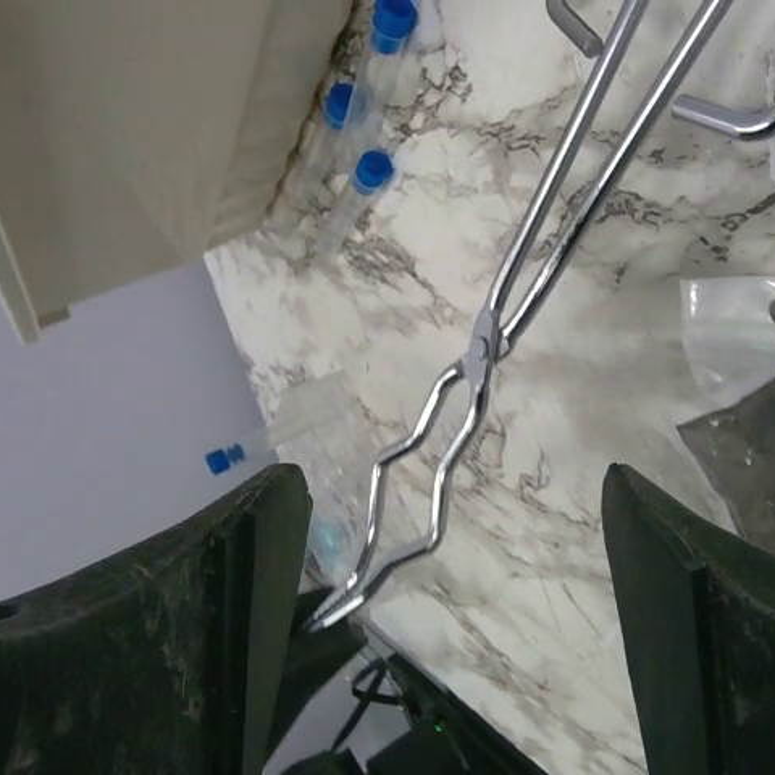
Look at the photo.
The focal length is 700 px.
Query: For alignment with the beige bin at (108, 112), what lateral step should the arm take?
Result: left: 112 mm
